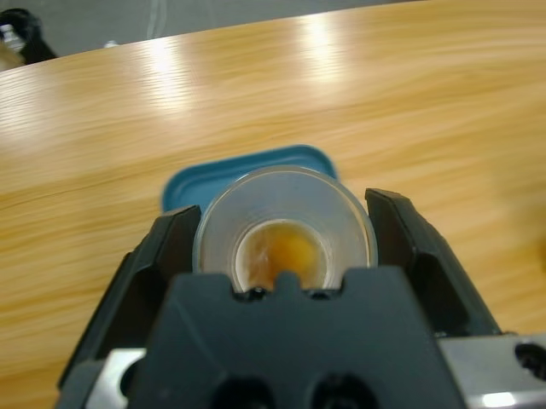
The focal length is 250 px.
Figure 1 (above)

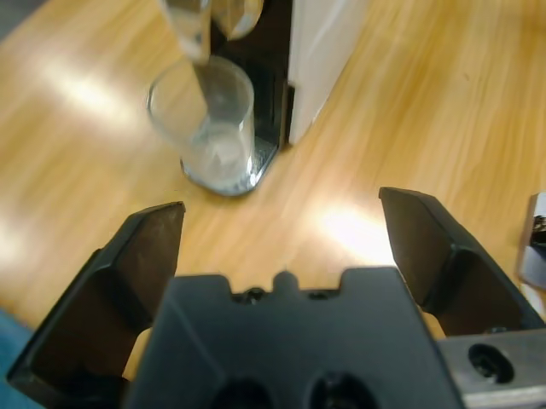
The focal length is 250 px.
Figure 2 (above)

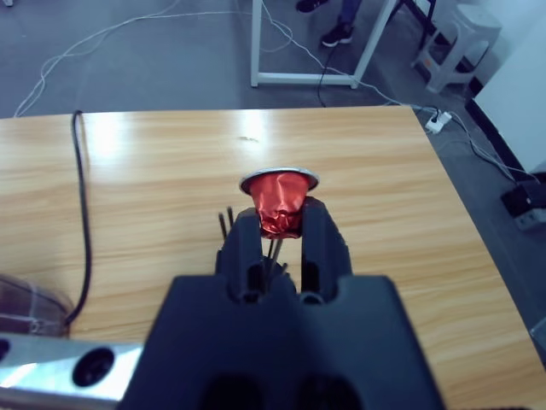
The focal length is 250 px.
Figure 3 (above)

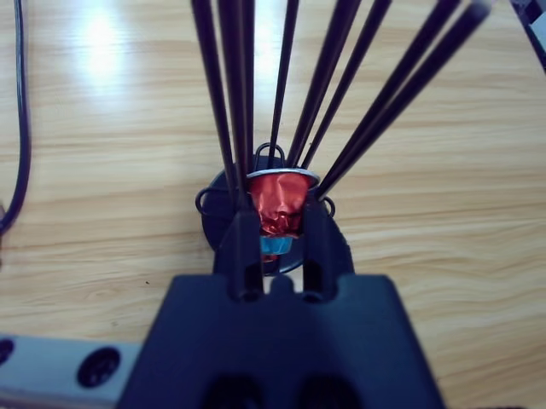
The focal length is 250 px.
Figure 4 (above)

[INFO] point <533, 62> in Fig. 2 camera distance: 35.1 cm
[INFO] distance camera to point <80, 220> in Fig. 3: 35.6 cm
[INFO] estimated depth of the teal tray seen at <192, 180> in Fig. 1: 25.4 cm
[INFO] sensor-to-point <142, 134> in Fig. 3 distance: 43.4 cm
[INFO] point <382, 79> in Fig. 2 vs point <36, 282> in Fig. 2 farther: point <382, 79> in Fig. 2
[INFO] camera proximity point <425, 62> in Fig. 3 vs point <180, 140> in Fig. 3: point <180, 140> in Fig. 3
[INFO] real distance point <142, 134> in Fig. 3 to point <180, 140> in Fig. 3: 6.5 cm
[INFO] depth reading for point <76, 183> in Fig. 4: 21.7 cm
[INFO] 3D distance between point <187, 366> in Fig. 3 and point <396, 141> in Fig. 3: 55.1 cm
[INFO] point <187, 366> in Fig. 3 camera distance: 4.3 cm
